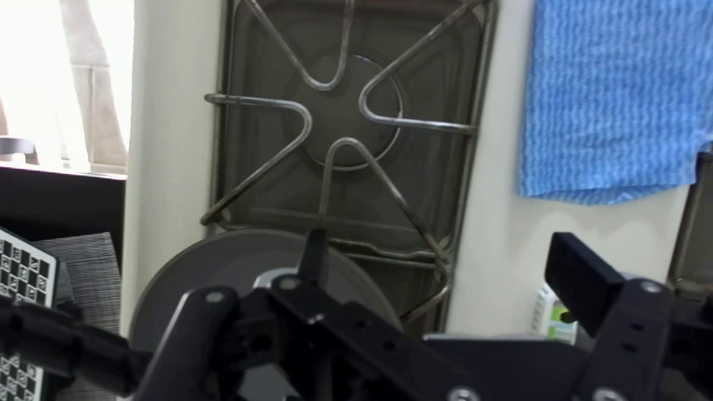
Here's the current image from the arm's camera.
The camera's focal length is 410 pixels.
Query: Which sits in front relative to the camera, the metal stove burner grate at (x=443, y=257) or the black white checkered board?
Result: the metal stove burner grate
